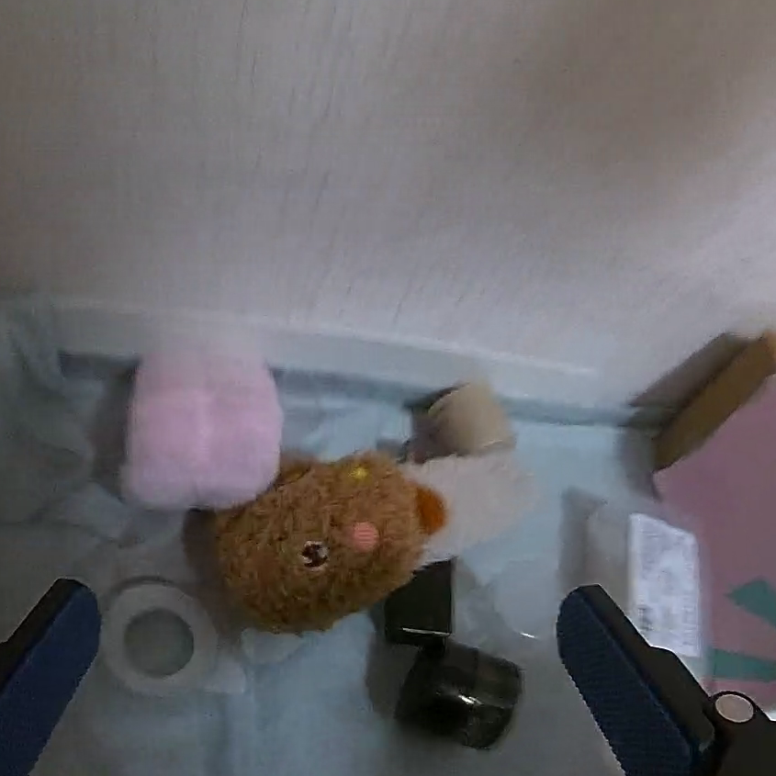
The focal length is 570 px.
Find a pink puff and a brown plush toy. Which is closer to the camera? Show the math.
Pink puff: at (204, 428), depth ~ 18.5 cm
Brown plush toy: at (331, 540), depth ~ 16.5 cm
Depths: 16.5 < 18.5
Closer to the camera: brown plush toy
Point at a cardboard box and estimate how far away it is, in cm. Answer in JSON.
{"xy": [750, 461], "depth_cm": 21.4}
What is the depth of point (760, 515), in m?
0.205
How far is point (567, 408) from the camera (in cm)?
26.0
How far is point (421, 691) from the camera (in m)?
0.166
